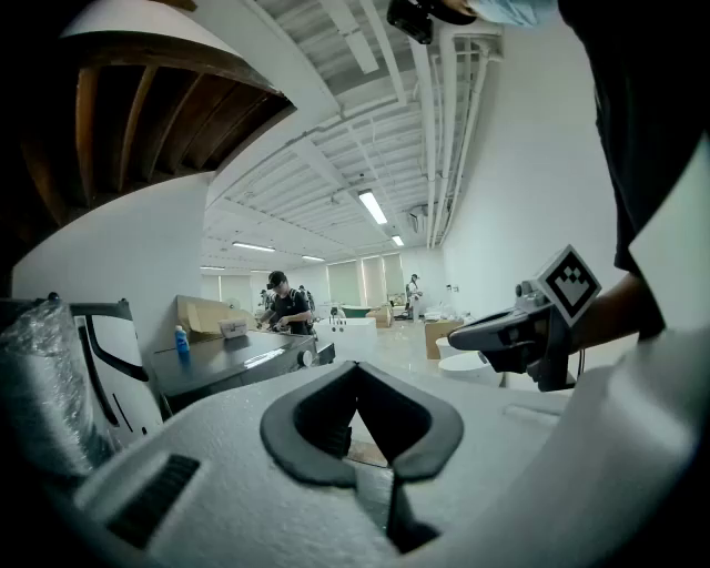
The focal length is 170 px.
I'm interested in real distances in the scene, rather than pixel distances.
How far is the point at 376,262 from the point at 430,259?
168.8cm

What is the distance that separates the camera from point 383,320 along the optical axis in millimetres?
4931

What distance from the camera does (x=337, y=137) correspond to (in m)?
1.408

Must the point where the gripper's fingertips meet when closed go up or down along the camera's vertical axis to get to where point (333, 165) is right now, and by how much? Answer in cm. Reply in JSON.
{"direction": "up", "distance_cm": 147.4}

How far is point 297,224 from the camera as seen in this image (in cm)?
350.1

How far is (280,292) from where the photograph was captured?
1807 millimetres

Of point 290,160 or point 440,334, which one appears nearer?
point 290,160

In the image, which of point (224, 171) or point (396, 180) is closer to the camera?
point (224, 171)

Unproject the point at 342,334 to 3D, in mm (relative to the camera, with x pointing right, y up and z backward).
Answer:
(-298, -1174, -3506)

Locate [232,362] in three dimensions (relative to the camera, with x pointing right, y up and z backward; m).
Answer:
(-0.407, -0.271, -0.447)

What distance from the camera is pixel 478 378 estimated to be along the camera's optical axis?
1236 millimetres

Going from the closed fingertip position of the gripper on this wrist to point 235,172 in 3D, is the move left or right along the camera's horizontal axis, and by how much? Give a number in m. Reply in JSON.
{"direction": "left", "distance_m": 1.260}

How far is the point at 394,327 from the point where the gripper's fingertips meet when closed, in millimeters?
4932

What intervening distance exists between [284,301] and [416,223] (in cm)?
319.4

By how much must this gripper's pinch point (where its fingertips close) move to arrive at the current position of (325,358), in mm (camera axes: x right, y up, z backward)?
(-276, -642, -1273)

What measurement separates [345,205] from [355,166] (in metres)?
1.003

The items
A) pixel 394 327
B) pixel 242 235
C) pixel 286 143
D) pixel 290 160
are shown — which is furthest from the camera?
pixel 394 327

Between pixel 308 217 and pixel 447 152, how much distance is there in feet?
8.847

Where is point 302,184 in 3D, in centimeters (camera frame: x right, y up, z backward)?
(-77.0, 137.1, -215.3)

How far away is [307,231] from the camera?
3.852 meters

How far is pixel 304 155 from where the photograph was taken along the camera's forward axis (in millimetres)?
1387

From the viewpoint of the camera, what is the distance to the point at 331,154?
166.0 cm

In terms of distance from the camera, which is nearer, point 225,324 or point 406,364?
point 225,324

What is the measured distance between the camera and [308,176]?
2001mm

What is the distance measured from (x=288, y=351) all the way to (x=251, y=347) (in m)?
0.184

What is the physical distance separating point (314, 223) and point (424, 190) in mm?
2327

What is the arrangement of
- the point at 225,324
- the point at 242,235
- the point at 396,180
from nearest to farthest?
the point at 225,324
the point at 396,180
the point at 242,235
